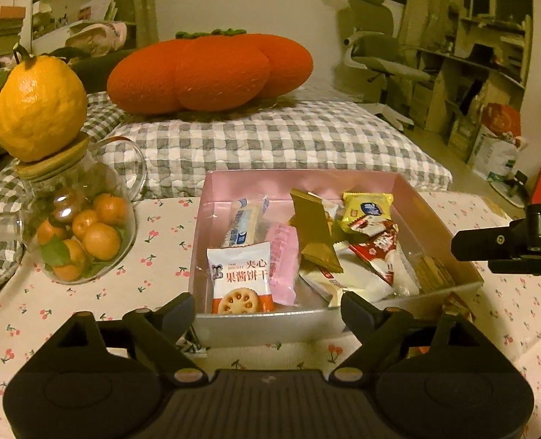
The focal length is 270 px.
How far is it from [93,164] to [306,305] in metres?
0.242

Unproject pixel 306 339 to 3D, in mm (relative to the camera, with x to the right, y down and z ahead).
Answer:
(28, 91, 190)

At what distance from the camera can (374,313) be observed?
100mm

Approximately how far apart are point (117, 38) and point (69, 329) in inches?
32.40

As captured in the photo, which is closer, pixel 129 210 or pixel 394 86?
pixel 129 210

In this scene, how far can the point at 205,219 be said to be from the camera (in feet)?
0.855

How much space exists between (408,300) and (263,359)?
0.380 ft

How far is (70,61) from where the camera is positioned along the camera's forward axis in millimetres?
557

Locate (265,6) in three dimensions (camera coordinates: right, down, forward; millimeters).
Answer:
(-32, -1590, 1554)

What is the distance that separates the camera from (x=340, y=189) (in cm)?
33.9

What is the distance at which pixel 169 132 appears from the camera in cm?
33.3

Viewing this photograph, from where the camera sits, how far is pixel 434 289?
0.658ft

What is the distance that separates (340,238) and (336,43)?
6.878 feet

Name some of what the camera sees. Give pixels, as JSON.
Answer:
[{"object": "pink box", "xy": [212, 211]}, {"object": "big citrus fruit", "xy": [39, 108]}]

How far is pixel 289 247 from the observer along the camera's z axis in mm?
234

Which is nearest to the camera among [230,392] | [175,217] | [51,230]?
[230,392]

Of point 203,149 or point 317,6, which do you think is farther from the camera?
point 317,6

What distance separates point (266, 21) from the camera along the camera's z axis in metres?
1.633
